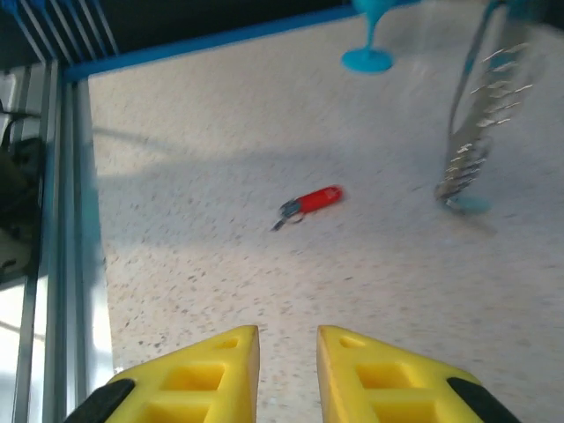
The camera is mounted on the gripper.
<question>If the pale green tag at x=467, y=203 is dragged toward the red key at x=313, y=201, which side of the pale green tag at x=467, y=203 leads, right or left?</question>
<answer>left</answer>
<question>In a copy of this image mirrored top-to-bottom, is the pale green tag at x=467, y=203 to the left or right of the red key at x=313, y=201?</question>
<answer>right</answer>
